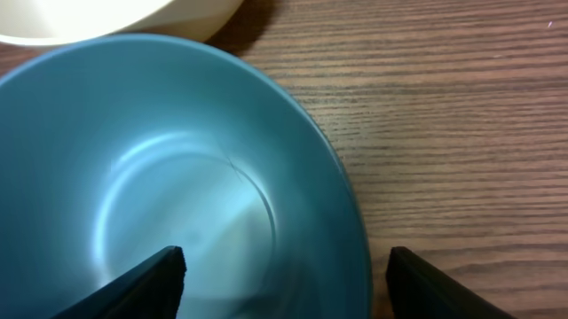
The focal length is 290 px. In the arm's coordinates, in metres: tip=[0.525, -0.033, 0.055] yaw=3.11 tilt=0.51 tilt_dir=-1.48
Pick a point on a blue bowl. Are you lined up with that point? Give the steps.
Blue bowl: pixel (166, 151)
Spot straight below the gripper: (288, 234)
Gap right in the image ≈ -0.070 m
Gap up in the image ≈ 0.044 m
Image right, in the arm's axes = (cos(yaw), sin(yaw)) = (cos(3.11), sin(3.11)) = (-1.000, 0.032)
Image up, in the arm's axes = (-sin(yaw), cos(yaw)) = (-0.032, -1.000)
Move = gap right × image right + gap up × image up = -0.070 × (-1.000, 0.032) + 0.044 × (-0.032, -1.000) = (0.069, -0.046) m
Goal = tip + move = (0.525, -0.033) + (0.069, -0.046) = (0.594, -0.079) m
Distance to move = √(0.069² + (-0.046)²) = 0.083 m
Lined up (within 0.02 m)? 0.083 ≥ 0.02, so no
